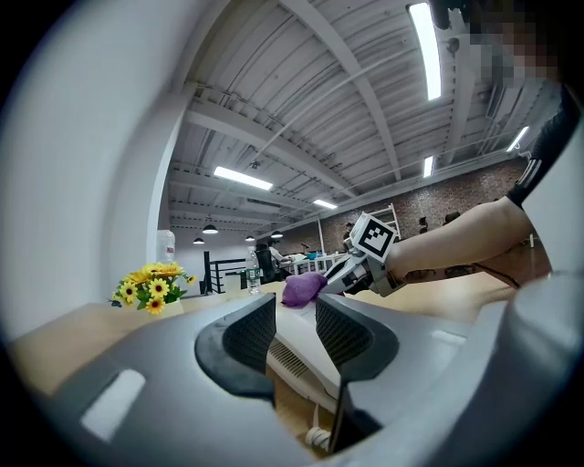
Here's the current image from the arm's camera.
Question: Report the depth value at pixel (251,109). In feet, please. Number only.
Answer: 5.5

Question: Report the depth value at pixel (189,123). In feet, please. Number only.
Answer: 5.1

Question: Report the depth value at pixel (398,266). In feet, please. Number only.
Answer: 0.7

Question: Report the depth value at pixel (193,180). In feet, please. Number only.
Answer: 9.1

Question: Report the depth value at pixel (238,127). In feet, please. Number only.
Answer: 5.2

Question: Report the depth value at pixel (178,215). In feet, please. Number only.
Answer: 14.5

